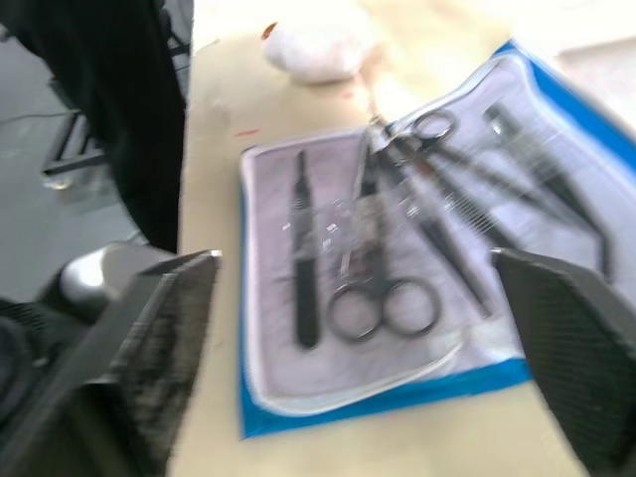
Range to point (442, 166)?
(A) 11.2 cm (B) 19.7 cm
(B) 19.7 cm
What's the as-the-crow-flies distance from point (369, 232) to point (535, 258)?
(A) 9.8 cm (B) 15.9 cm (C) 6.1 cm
(A) 9.8 cm
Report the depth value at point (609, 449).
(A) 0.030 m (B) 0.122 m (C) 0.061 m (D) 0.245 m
(C) 0.061 m
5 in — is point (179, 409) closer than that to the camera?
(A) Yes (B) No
(A) Yes
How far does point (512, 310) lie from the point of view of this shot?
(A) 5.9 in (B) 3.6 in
(B) 3.6 in
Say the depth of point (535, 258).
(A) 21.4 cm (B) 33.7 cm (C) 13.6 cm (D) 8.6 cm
(D) 8.6 cm
